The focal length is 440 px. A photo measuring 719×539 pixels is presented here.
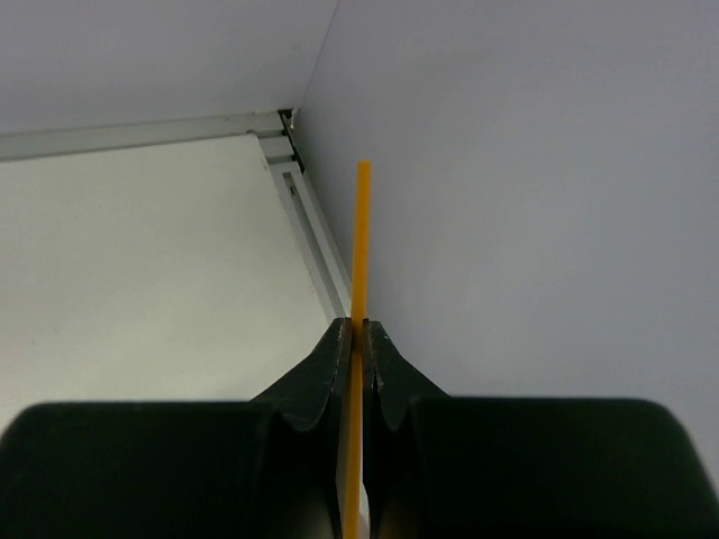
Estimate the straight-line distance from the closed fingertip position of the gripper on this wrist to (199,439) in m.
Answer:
0.12

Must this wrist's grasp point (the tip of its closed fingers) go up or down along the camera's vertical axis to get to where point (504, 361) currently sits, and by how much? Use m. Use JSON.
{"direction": "down", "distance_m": 0.038}

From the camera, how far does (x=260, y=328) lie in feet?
1.12

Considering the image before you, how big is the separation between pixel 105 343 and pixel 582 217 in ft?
1.00

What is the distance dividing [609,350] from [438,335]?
0.13 m

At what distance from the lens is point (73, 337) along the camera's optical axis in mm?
294

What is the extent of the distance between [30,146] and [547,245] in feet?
1.23

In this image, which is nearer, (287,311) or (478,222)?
(478,222)

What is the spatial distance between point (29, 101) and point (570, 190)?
368 millimetres

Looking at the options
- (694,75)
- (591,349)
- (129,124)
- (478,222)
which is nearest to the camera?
(694,75)

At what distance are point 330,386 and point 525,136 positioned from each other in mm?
193

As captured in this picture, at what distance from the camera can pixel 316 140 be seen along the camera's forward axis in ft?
1.40

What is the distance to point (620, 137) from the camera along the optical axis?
0.19 meters

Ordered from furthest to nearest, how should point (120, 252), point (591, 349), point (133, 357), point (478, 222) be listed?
1. point (120, 252)
2. point (133, 357)
3. point (478, 222)
4. point (591, 349)

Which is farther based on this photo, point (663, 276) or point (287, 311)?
point (287, 311)

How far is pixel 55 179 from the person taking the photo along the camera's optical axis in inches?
12.90

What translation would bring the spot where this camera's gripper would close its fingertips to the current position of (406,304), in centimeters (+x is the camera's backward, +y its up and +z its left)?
(-21.0, -0.9, -4.1)

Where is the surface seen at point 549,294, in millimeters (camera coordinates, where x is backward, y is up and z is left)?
(-239, -15, -105)

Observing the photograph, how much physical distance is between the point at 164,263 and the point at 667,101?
319 mm

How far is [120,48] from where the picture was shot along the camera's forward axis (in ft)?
1.02

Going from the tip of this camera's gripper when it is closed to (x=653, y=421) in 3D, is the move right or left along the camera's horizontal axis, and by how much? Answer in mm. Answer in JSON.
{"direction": "right", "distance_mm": 22}

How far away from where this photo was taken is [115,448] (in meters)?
0.03

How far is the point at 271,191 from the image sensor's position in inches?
15.44

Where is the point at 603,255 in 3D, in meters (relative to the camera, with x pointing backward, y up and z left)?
(-0.207, 0.006, -0.117)

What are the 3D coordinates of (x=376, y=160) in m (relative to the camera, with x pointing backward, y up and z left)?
(-0.349, 0.085, -0.017)

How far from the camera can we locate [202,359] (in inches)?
12.56

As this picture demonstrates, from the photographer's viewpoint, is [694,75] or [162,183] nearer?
[694,75]
